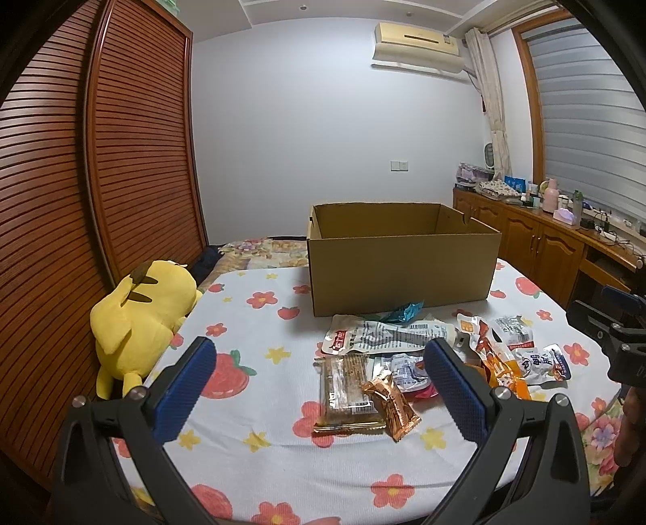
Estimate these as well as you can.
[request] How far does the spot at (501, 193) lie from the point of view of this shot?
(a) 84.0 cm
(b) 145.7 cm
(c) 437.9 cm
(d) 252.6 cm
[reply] b
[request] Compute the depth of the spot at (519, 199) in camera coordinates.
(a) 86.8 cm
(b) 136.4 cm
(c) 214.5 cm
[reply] b
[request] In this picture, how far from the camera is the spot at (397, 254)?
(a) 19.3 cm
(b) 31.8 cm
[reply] b
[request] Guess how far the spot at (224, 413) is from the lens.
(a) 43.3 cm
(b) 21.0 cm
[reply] b
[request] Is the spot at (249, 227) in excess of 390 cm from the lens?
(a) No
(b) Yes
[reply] a
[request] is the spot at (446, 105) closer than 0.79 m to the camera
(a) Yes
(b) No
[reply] b
